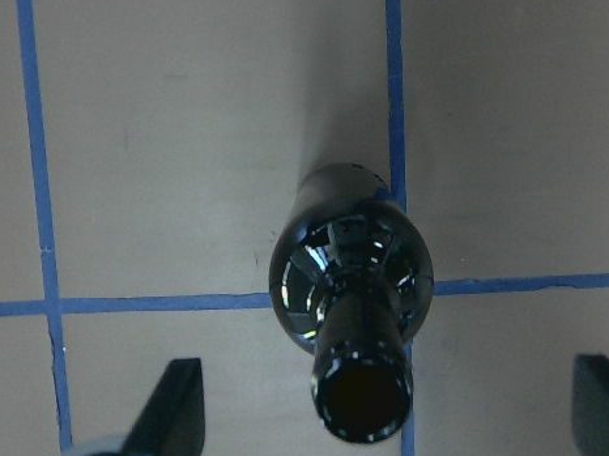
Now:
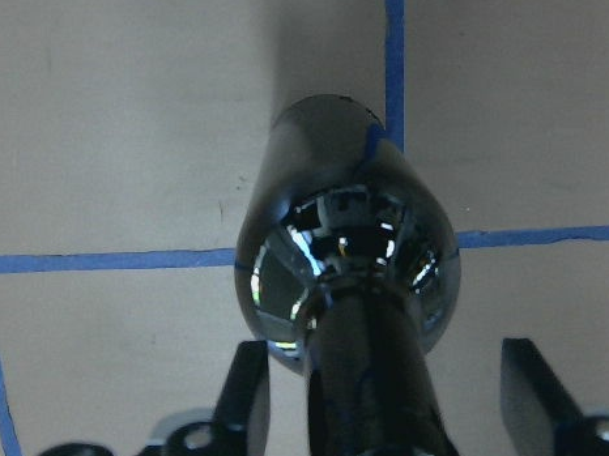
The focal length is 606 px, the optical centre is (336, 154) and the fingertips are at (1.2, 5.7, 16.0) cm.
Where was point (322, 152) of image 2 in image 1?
[332, 193]
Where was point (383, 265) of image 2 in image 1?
[375, 263]
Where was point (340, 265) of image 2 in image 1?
[340, 260]
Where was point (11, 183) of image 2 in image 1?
[89, 237]
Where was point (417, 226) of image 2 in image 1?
[401, 247]
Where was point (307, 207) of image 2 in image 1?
[320, 230]
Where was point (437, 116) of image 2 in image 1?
[433, 181]
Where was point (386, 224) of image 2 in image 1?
[378, 242]
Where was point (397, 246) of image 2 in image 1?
[386, 257]
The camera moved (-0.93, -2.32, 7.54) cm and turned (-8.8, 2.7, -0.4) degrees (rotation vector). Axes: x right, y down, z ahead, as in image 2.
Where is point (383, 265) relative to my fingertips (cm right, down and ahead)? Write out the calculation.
Same point in image 1: (375, 263)
Lens distortion: small
Corrected for the turn = (375, 263) rotated by (8.8, -2.7, 0.4) degrees = (346, 169)
Parallax in y = 169 - 265 = -96 px
Pixels from centre = 169 - 154 = 15 px
Depth = (focal length * move down - pixels from centre * move ahead) / parallax = (606 * (-2.32) - 15 * 7.54) / (-96) = (-1405.92 - 113.1) / (-96) = -1519.02 / (-96) = 15.8 cm
Right of the camera = (x - centre x) * depth / focal length = (383 - 336) * 15.8 / 606 = 1.2 cm
Down from the camera = (y - centre y) * depth / focal length = (265 - 154) * 15.8 / 606 = 2.9 cm
From the fingertips = (right, down, depth) - fingertips = (1.2, 2.9, 15.8) - (1.2, 5.7, 16.0) = (0.0, -2.8, -0.2) cm
Between the fingers? no
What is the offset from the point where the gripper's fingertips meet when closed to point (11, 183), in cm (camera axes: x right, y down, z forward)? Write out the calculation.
Same point in image 1: (89, 237)
Lens distortion: small
Corrected for the turn = (89, 237) rotated by (8.8, -2.7, 0.4) degrees = (57, 142)
Parallax in x = 57 - 11 = 46 px
Pixels from centre = 57 - 336 = -279 px
Depth = (focal length * move right - pixels from centre * move ahead) / parallax = (606 * (-0.93) - (-279) * 7.54) / 46 = (-563.58 - (-2103.66)) / 46 = 1540.08 / 46 = 33.5 cm
Right of the camera = (x - centre x) * depth / focal length = (11 - 336) * 33.5 / 606 = -18.0 cm
Down from the camera = (y - centre y) * depth / focal length = (183 - 154) * 33.5 / 606 = 1.6 cm
From the fingertips = (right, down, depth) - fingertips = (-18.0, 1.6, 33.5) - (1.2, 5.7, 16.0) = (-19.2, -4.1, 17.5) cm
Between the fingers? no
